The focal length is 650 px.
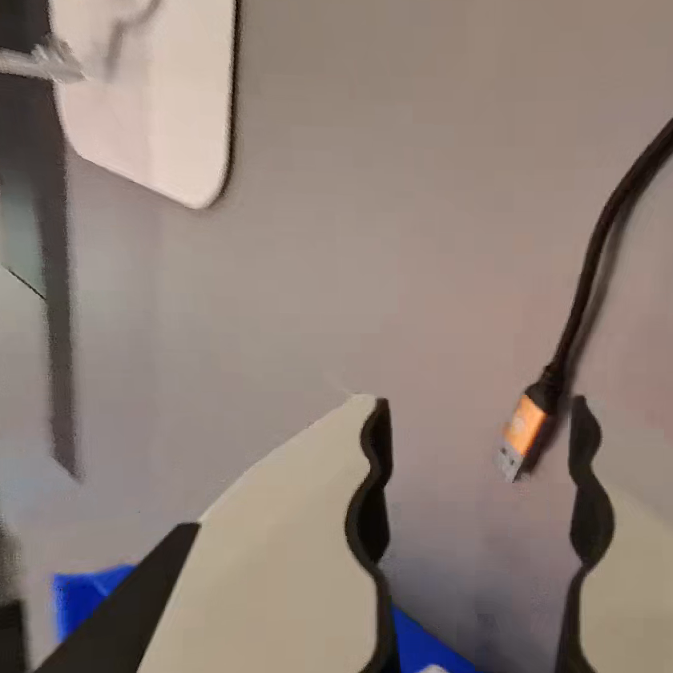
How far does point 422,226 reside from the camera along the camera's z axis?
24.0cm

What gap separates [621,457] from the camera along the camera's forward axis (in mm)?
96

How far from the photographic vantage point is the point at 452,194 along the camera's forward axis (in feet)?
0.748

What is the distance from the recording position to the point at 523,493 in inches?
8.36

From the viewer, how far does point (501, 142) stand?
21.0 centimetres
